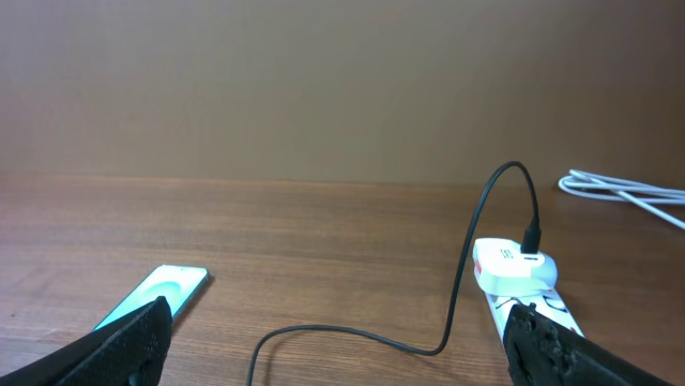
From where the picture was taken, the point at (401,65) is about 550 millimetres away.
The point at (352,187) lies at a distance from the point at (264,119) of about 195 millimetres.
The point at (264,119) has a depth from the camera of 611 millimetres.
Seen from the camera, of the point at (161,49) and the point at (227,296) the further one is the point at (161,49).
